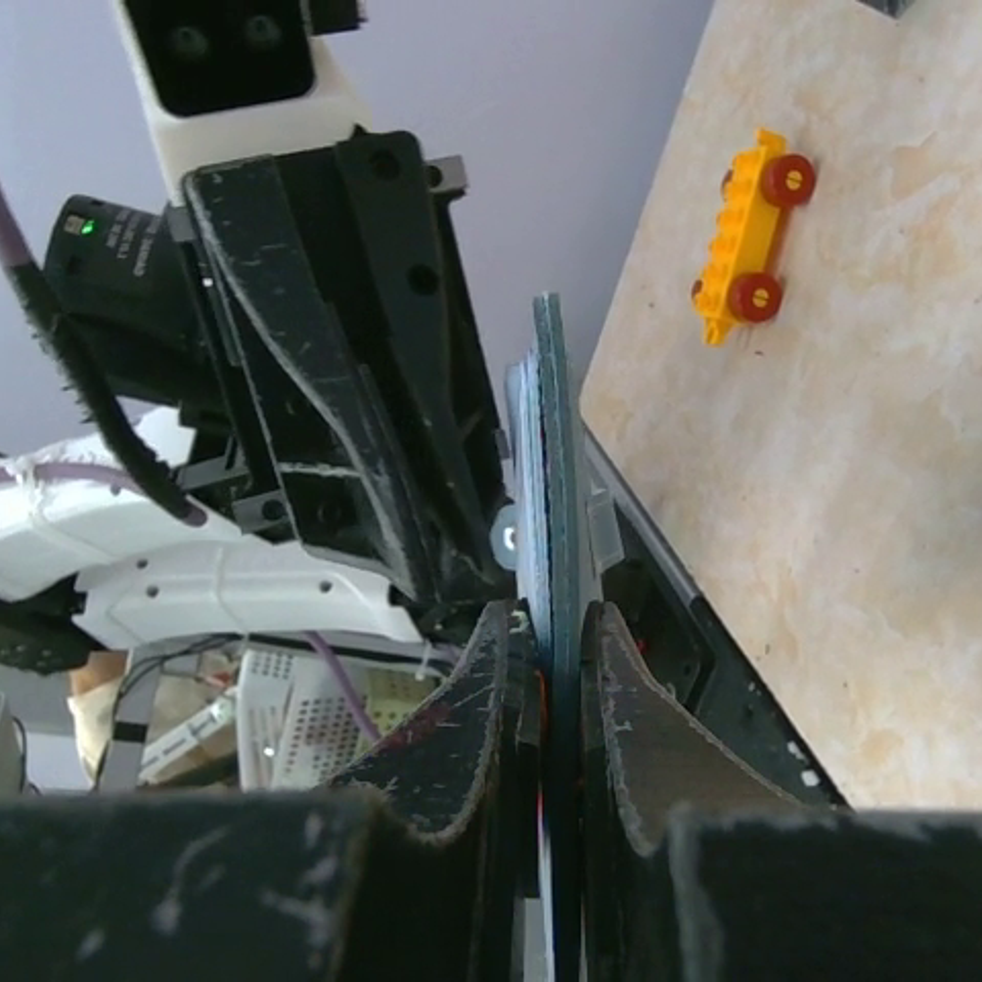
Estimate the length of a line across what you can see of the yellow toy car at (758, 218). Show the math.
True size ≈ 11.7 cm
Edges: (722, 342), (783, 136)
Apparent size = √((783 - 722)² + (342 - 136)²) = 215 px
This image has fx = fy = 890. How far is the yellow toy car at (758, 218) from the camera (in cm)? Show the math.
Distance from the camera = focal length · true size / apparent size = 890 · 11.7 / 215 = 48.4 cm
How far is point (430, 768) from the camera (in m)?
0.079
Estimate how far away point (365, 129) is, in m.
0.241
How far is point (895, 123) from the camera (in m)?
0.420
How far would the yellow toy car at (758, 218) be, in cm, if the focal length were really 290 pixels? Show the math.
Distance from the camera = focal length · true size / apparent size = 290 · 11.7 / 215 = 15.8 cm
